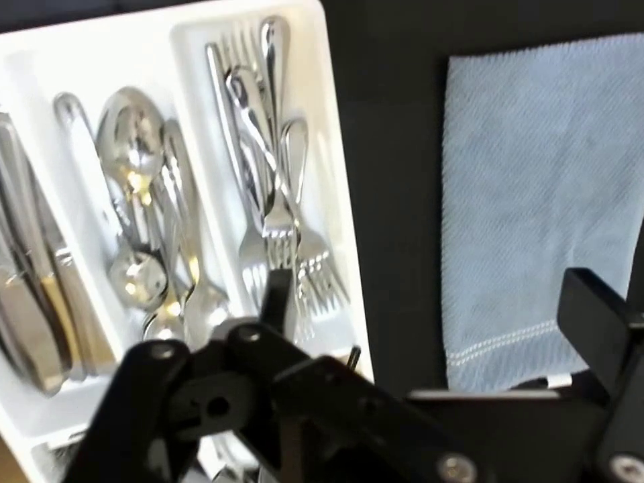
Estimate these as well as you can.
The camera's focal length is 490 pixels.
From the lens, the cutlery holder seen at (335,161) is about 359 millimetres away.
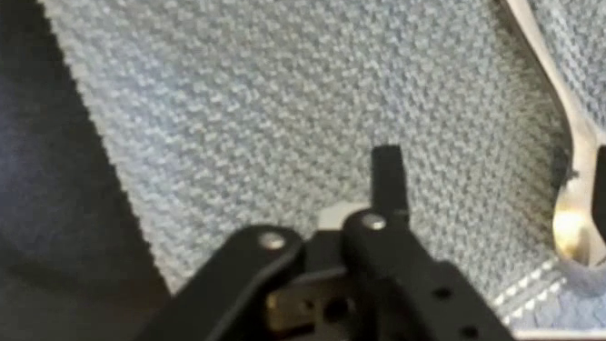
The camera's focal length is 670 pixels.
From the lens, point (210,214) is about 172 millimetres away.
